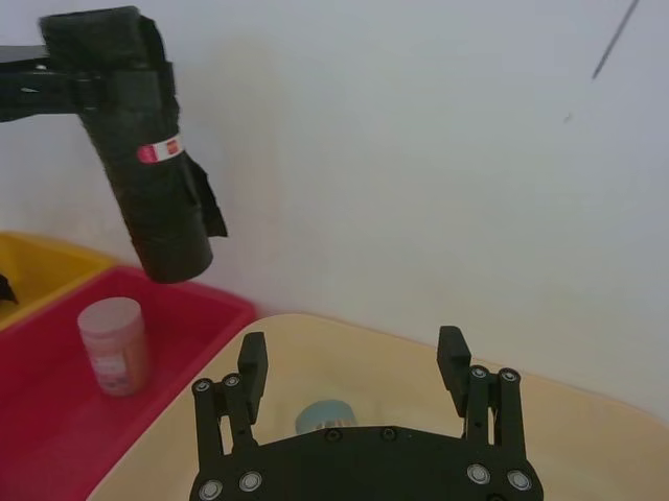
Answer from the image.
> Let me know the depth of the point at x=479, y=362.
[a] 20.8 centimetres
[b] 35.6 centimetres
[b]
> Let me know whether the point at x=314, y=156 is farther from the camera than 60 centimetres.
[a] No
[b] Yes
[a]
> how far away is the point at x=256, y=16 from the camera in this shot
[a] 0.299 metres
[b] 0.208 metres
[a]
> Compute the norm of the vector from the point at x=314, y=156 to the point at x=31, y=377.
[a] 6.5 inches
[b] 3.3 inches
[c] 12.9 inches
[c]
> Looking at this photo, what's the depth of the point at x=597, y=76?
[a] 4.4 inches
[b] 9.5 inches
[b]
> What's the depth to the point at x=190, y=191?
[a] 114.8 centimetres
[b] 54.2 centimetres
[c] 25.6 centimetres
[c]
